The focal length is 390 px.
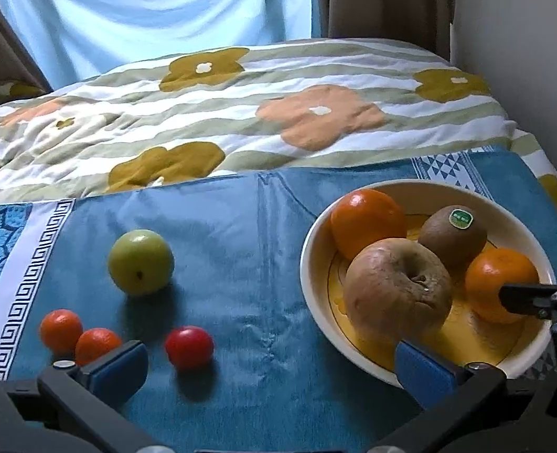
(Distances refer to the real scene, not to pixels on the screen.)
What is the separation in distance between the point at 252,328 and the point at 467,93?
2.906 feet

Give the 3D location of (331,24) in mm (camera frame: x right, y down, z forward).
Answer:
(203, -770, 1340)

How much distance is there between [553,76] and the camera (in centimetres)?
78.7

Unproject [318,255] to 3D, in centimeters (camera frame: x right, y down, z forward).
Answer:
(3.0, 2.1, 29.0)

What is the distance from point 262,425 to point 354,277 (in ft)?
0.36

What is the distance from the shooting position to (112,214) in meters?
0.39

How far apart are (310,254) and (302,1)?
1.46 metres

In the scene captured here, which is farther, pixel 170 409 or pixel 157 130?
pixel 157 130

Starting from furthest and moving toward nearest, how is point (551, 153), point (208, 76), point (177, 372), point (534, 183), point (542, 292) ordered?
point (208, 76), point (551, 153), point (534, 183), point (177, 372), point (542, 292)

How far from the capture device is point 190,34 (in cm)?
143.5

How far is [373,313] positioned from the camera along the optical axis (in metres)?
0.22

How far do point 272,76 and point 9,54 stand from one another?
1.18 metres

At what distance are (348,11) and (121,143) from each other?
96.4cm

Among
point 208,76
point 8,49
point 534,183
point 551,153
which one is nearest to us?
point 534,183

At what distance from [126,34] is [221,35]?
0.40 metres

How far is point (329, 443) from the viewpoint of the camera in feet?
0.70

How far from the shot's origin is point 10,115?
1.06 meters

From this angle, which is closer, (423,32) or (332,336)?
(332,336)

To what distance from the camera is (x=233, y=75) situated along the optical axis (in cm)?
106.6

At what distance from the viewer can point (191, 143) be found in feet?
2.69

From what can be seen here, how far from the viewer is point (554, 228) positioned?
0.32m

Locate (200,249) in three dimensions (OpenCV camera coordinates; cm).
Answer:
(-7.0, 2.0, 34.4)
